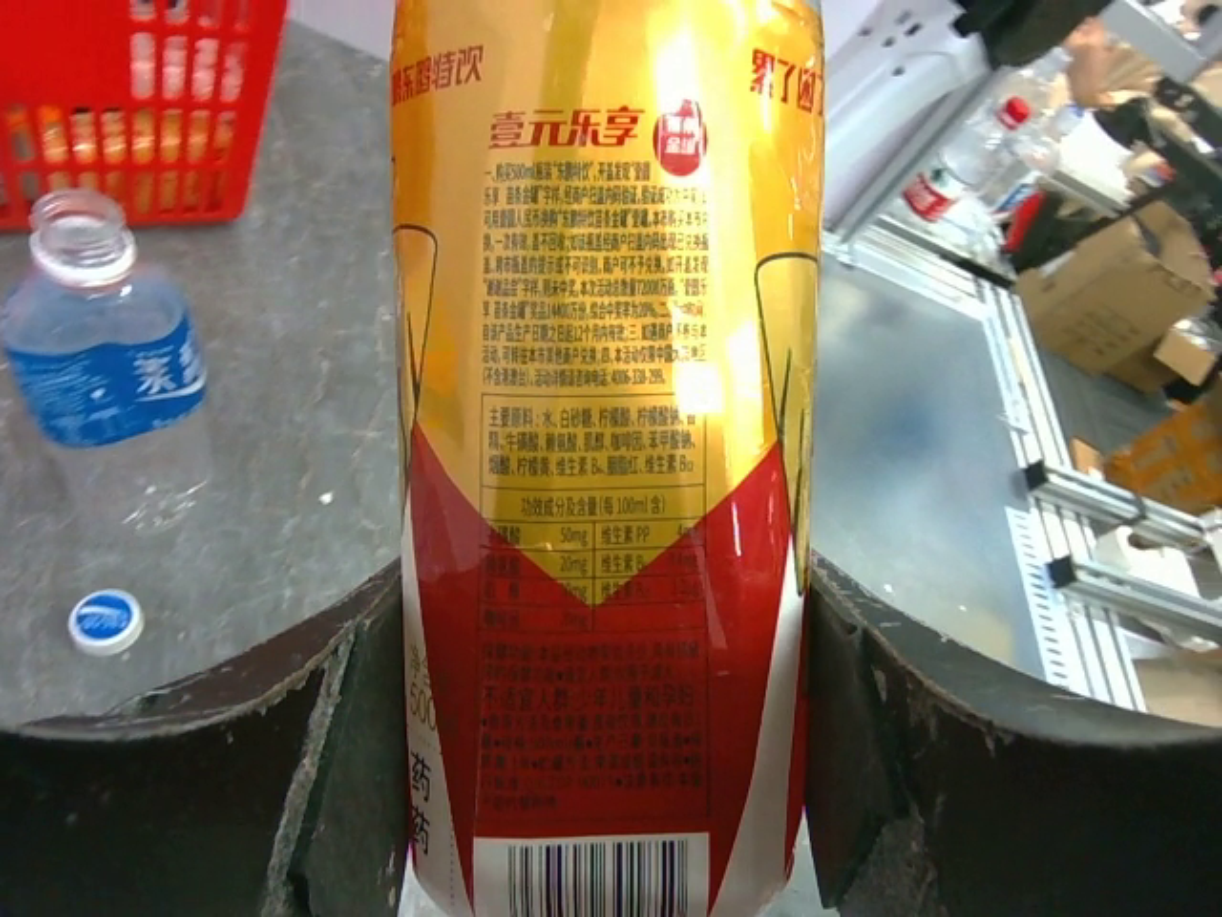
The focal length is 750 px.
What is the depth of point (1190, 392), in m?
2.81
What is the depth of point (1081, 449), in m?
2.40
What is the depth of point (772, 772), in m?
0.10
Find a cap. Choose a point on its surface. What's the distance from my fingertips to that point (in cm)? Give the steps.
Where the fingertips would meet: at (612, 559), depth ≈ 14.9 cm
Cap: at (107, 619), depth ≈ 37.7 cm
Forward = object depth - fingertip depth = 37.7 - 14.9 = 22.8 cm
Right of the fingertips ≈ -26.0 cm
Down from the fingertips ≈ 6.2 cm
Distance = √(forward² + right² + down²) = √(22.8² + (-26.0)² + 6.2²) = 35.1 cm
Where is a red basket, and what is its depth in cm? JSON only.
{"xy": [134, 100], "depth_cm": 43.3}
